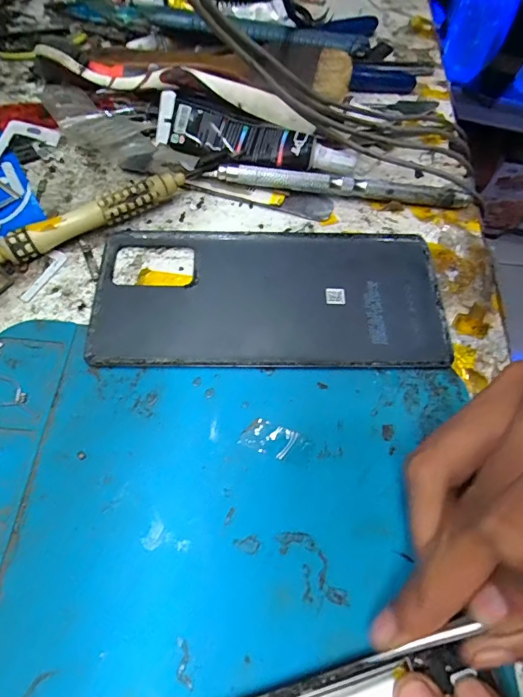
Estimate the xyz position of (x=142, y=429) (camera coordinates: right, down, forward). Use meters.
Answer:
(-0.045, 0.031, 0.159)

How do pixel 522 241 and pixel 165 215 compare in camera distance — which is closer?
pixel 165 215

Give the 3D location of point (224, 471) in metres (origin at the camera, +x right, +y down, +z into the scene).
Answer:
(-0.014, 0.045, 0.154)

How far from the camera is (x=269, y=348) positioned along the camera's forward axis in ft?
0.580

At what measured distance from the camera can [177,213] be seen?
0.696 ft

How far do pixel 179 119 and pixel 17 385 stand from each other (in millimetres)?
159

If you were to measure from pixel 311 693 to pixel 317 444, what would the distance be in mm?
75

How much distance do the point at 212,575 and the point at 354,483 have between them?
0.194 ft

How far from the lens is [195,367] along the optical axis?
0.171m

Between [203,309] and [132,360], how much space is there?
0.123 feet

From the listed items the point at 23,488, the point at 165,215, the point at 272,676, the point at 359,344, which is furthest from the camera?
the point at 165,215

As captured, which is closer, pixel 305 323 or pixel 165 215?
pixel 305 323

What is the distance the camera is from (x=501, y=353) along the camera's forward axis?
182 millimetres

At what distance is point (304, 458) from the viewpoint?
157 mm

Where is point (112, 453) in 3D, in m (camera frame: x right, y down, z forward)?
(-0.055, 0.039, 0.154)

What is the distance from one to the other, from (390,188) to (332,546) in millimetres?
173

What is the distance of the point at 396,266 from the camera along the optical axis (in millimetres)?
196

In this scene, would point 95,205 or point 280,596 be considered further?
point 95,205

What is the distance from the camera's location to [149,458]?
0.154 meters

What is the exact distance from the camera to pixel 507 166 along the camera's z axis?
3.697ft

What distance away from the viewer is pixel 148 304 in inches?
7.23

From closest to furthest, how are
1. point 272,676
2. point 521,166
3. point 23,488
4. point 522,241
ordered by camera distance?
1. point 272,676
2. point 23,488
3. point 521,166
4. point 522,241

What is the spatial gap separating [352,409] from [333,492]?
3.4 centimetres
